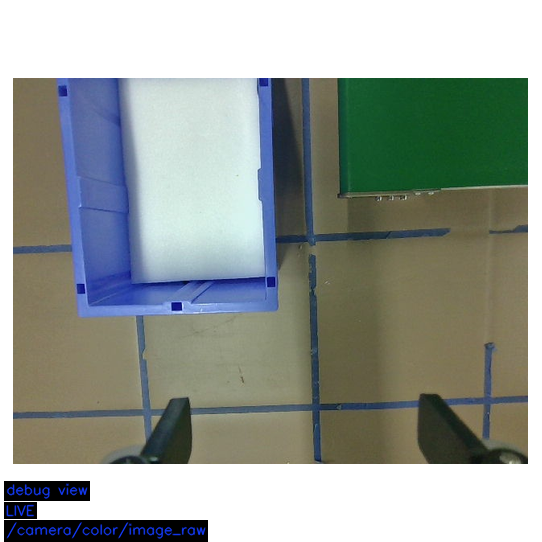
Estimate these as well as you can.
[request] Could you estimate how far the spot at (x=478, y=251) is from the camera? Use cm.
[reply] 49.3 cm
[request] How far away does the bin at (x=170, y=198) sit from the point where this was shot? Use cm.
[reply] 46.4 cm
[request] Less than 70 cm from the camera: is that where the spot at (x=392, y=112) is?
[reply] yes
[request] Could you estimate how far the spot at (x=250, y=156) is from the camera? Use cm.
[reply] 45.7 cm
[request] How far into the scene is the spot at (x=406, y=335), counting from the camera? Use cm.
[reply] 51.0 cm
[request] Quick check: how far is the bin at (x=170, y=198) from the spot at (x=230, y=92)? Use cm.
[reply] 14.7 cm
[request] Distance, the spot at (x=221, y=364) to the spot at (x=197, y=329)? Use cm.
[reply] 6.1 cm
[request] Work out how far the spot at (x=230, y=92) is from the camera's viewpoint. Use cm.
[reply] 44.9 cm
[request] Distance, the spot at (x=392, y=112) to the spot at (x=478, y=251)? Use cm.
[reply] 22.1 cm
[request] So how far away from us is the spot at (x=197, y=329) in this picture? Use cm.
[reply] 51.8 cm
